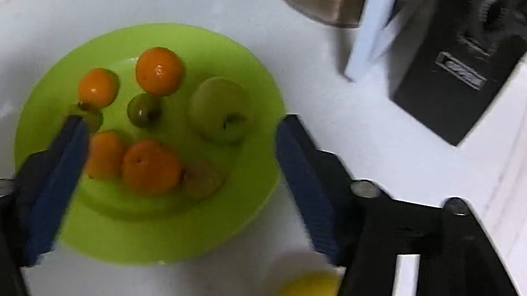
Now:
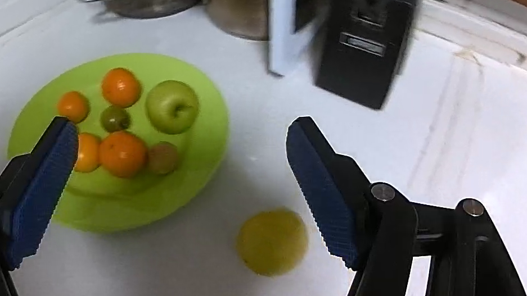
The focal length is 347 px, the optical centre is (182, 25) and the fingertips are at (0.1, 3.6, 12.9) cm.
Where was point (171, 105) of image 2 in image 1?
[220, 113]
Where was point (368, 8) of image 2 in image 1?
[481, 32]
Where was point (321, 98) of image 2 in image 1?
[394, 117]
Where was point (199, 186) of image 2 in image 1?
[240, 223]
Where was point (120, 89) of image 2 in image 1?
[158, 76]
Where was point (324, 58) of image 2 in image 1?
[409, 72]
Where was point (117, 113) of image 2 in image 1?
[149, 102]
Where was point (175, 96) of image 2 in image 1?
[225, 101]
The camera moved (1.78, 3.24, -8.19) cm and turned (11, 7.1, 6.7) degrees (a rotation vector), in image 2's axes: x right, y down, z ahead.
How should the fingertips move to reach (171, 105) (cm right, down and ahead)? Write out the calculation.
In image 1: (220, 113)
Lens distortion: small
With the camera's turn undone = (220, 113) rotated by (-11, -7.1, -6.7) degrees = (193, 184)
Disparity in y = 184 - 105 = 79 px
Pixels from centre = 184 - 25 = 159 px
Depth = (focal length * move down - pixels from centre * move ahead) / disparity = (347 * 3.24 - 159 * (-8.19)) / 79 = (1124.28 - (-1302.21)) / 79 = 2426.49 / 79 = 30.7 cm
Right of the camera = (x - centre x) * depth / focal length = (171 - 182) * 30.7 / 347 = -1.0 cm
Down from the camera = (y - centre y) * depth / focal length = (105 - 25) * 30.7 / 347 = 7.1 cm
From the fingertips = (right, down, depth) - fingertips = (-1.0, 7.1, 30.7) - (0.1, 3.6, 12.9) = (-1.1, 3.5, 17.8) cm
Between the fingers? no
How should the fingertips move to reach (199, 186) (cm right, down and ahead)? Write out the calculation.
In image 1: (240, 223)
Lens distortion: too large to triangulate
Depth by eye ≈ 25.2 cm
Right of the camera ≈ 1.3 cm
Down from the camera ≈ 12.7 cm
From the fingertips = (right, down, depth) - fingertips = (1.3, 12.7, 25.2) - (0.1, 3.6, 12.9) = (1.2, 9.1, 12.3) cm
Between the fingers? no
